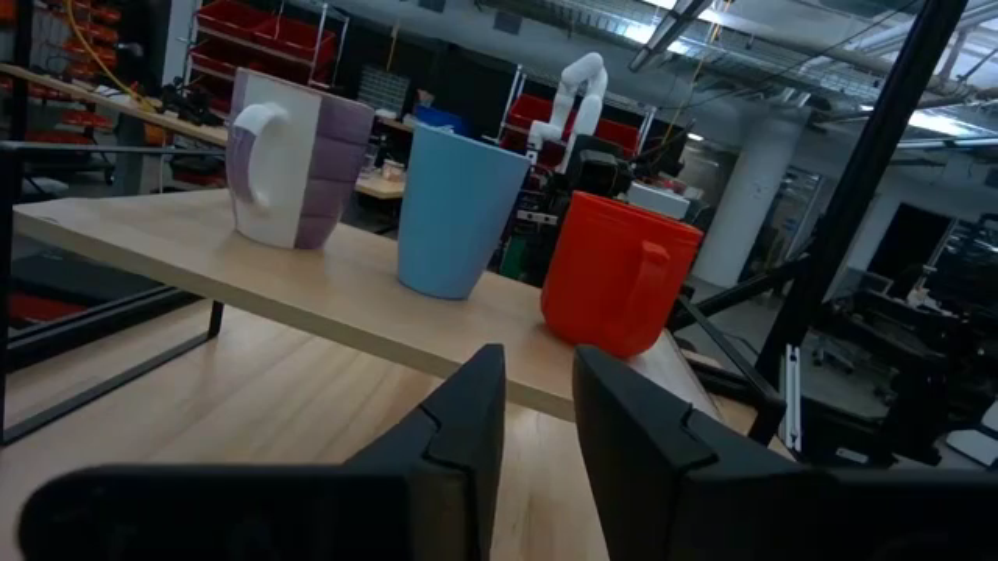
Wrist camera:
<question>I'd like the real length of the light-blue cup, please.</question>
<answer>about 103 millimeters</answer>
<question>Determine the physical width of the light-blue cup.</question>
<answer>about 66 millimeters</answer>
<question>What's the camera's distance to the light-blue cup?</question>
<answer>about 302 millimeters</answer>
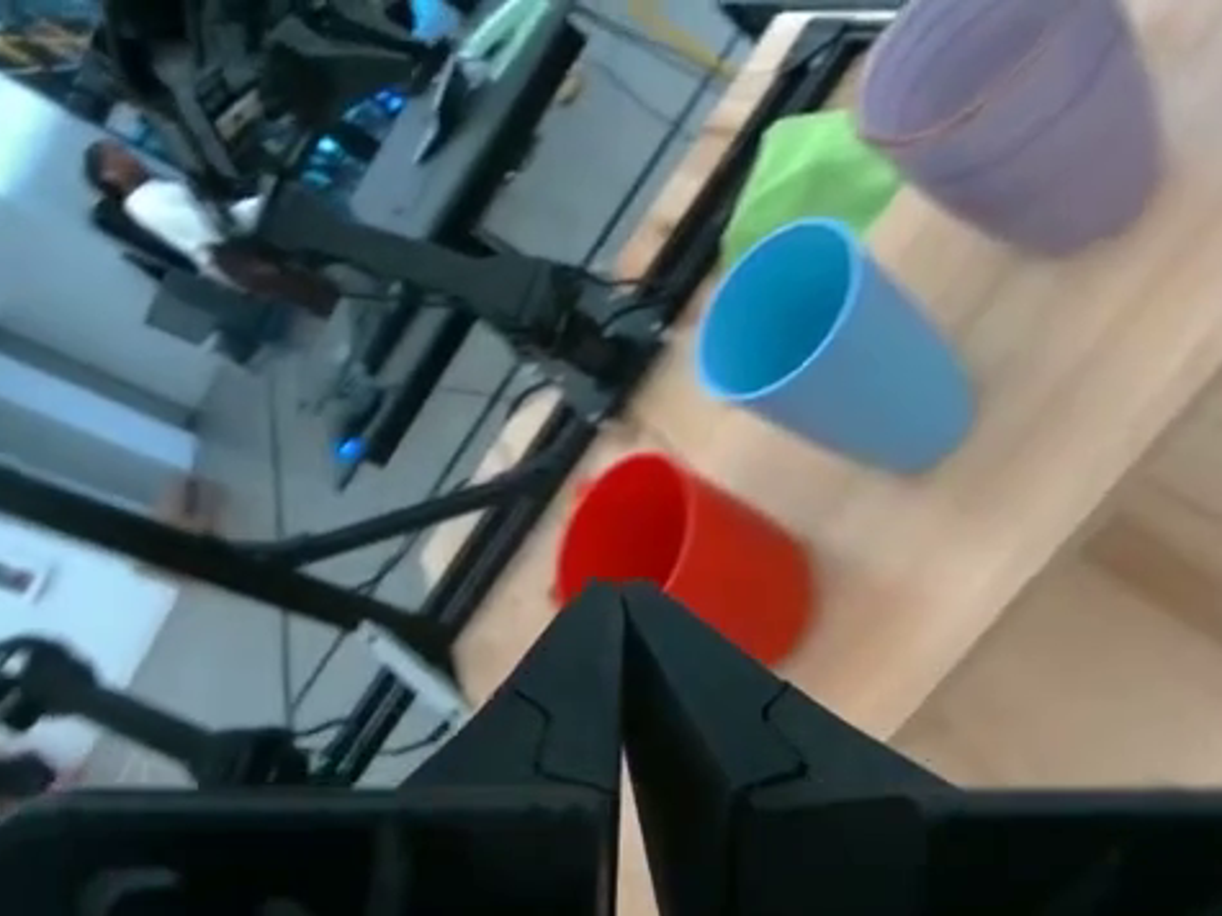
<question>What's the camera's distance to the light-blue cup?</question>
<answer>about 289 millimeters</answer>
